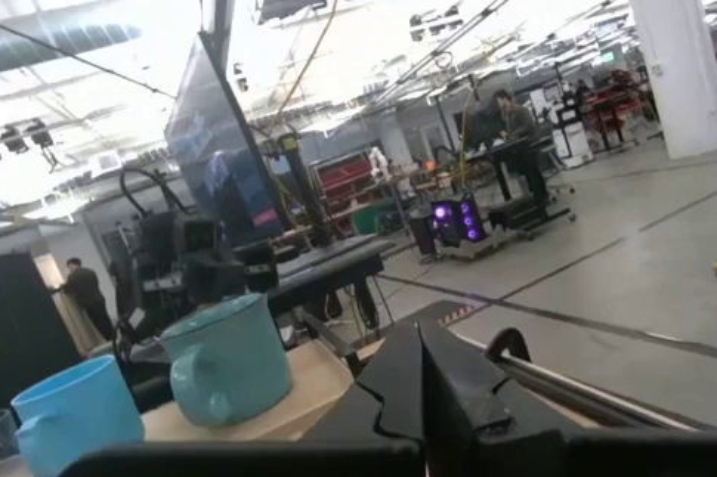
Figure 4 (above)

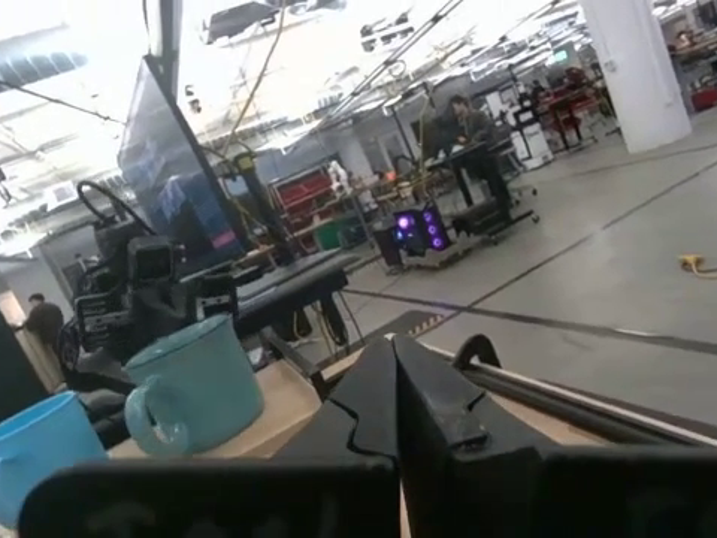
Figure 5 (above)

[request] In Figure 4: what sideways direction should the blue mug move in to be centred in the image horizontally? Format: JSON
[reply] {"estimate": "right"}
